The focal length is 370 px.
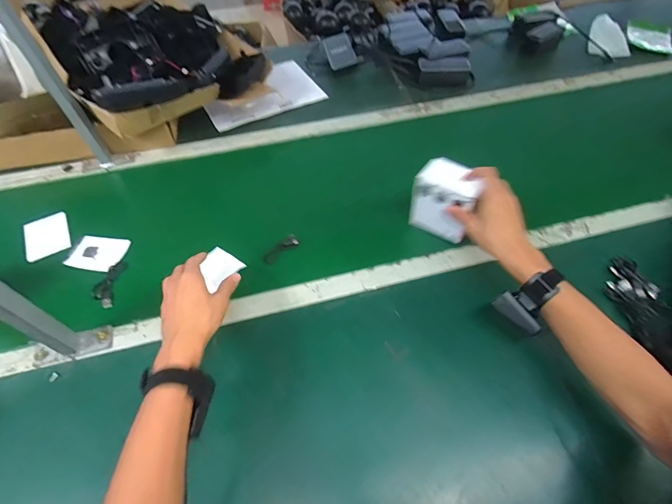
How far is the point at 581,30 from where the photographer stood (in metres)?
1.117

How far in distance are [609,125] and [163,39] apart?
1.189m

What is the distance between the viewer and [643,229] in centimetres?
67.3

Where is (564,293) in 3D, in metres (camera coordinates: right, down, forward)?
(0.302, 0.054, 0.483)

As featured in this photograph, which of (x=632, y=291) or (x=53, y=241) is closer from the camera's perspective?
(x=632, y=291)

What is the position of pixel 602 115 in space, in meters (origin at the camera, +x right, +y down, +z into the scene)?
(0.734, -0.377, 1.008)

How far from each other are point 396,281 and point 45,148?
0.803 meters

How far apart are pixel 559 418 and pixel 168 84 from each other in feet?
2.722

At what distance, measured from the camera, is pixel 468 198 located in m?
0.587

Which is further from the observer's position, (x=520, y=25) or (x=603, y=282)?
(x=520, y=25)

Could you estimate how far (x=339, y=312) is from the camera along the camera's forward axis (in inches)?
22.83

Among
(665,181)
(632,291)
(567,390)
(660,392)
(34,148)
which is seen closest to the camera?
(660,392)

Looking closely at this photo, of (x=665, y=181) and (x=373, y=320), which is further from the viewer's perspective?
(x=665, y=181)

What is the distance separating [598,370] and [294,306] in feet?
1.375

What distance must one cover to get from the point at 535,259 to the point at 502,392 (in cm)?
19.1

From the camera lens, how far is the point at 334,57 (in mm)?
1006

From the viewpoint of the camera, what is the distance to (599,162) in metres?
1.063

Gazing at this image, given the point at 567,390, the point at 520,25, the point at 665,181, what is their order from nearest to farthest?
the point at 567,390
the point at 665,181
the point at 520,25

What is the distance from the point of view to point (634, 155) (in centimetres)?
99.4

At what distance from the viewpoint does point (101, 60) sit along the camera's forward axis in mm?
774

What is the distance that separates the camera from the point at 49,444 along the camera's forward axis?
0.476 metres

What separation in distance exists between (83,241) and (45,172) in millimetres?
245

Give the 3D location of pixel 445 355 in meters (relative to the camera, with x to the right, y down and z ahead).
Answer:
(0.162, 0.154, 0.544)
